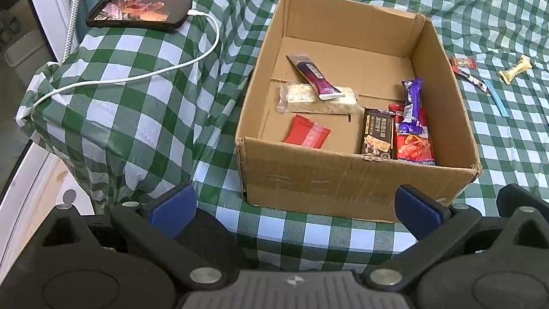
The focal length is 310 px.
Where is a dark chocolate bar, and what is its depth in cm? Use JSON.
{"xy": [376, 134], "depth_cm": 41.7}
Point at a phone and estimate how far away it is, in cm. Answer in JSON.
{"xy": [140, 12], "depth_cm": 36.9}
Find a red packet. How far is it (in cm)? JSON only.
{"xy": [306, 130], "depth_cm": 41.6}
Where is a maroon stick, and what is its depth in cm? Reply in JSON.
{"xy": [312, 76], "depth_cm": 46.0}
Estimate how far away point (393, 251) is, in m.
0.353
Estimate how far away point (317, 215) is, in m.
0.379
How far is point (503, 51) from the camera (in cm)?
66.5
